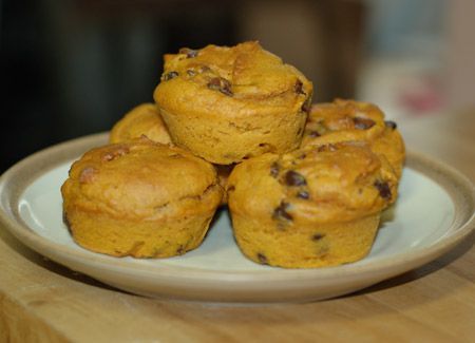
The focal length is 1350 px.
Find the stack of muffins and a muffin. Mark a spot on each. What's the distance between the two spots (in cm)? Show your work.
Stack of muffins: pixel (239, 166), depth: about 58.9 cm
Muffin: pixel (309, 205), depth: about 55.8 cm
Difference across the image: about 3.3 cm
Depth difference = 58.9 - 55.8 = 3.1 cm
Straight-line distance = sqrt(difference across the image^2 + depth difference^2) = sqrt(3.3^2 + 3.1^2) = 4.5 cm
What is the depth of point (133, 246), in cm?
57.4
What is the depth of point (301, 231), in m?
0.563
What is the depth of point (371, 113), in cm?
64.7
